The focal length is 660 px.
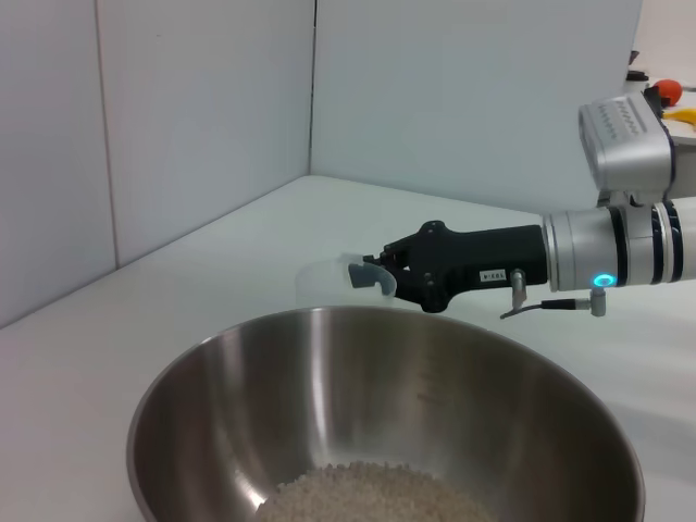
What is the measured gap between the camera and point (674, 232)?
16.39 inches

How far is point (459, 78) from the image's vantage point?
0.861 meters

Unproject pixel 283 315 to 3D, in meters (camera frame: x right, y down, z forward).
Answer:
(-0.034, 0.031, 0.395)

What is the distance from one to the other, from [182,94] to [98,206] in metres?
0.152

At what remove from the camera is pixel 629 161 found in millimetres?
389

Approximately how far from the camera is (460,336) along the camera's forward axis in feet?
1.305

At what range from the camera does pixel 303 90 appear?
0.915m

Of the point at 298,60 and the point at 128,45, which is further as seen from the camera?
the point at 298,60

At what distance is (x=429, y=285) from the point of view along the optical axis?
1.536 feet

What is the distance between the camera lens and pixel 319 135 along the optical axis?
0.965 metres

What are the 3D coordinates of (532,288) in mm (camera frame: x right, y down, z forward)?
(189, 25, 656)

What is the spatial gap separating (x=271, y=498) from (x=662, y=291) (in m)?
0.475

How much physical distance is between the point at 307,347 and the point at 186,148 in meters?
0.371

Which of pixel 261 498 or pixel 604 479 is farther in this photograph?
pixel 261 498

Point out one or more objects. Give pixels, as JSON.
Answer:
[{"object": "clear grain cup", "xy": [327, 285]}]

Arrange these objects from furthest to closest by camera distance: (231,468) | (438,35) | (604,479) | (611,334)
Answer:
(438,35) → (611,334) → (231,468) → (604,479)

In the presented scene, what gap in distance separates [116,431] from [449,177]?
612mm

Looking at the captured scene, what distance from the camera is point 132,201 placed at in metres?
0.638
